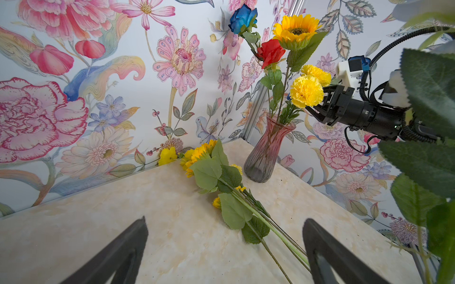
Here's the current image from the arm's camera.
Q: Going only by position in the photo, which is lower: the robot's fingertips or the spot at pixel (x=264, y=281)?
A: the spot at pixel (x=264, y=281)
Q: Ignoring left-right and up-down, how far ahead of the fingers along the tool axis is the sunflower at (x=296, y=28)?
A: 320 mm
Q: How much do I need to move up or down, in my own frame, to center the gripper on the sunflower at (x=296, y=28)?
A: 128 mm up
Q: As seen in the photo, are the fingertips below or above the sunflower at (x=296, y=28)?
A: below
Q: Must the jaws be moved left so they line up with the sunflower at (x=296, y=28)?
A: nope
